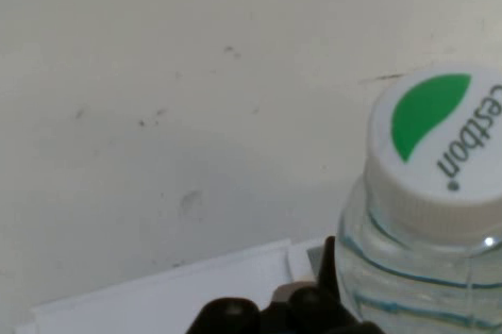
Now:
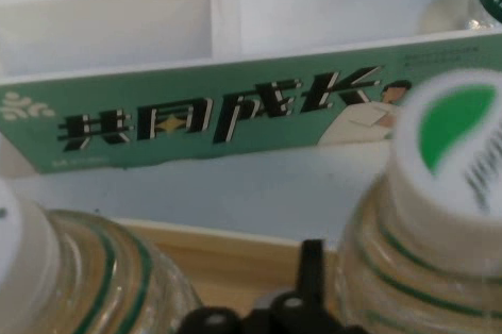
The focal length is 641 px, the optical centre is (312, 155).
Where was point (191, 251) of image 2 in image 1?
out of view
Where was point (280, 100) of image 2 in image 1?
out of view
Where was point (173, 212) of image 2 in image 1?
out of view
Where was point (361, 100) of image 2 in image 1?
out of view
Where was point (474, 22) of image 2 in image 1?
out of view
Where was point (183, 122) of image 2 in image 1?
out of view
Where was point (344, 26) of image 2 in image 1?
out of view
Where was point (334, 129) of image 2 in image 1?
out of view
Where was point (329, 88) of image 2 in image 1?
out of view
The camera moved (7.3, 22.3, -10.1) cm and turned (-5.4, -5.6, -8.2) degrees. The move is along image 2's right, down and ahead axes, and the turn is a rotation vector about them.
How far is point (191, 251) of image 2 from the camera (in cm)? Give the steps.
Same point in image 1: out of view, so can't triangulate
Depth ≈ 30.7 cm
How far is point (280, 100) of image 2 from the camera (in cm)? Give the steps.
Same point in image 1: out of view, so can't triangulate
Depth ≈ 29.0 cm
